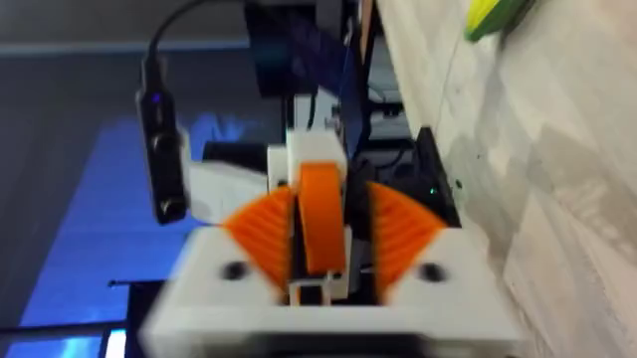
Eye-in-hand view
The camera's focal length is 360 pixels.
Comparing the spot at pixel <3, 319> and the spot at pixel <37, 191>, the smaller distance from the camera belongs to the spot at pixel <3, 319>.
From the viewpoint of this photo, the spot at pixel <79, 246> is 7 feet away.
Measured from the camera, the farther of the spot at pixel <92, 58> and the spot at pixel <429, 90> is the spot at pixel <92, 58>.
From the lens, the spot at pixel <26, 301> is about 7 feet away.
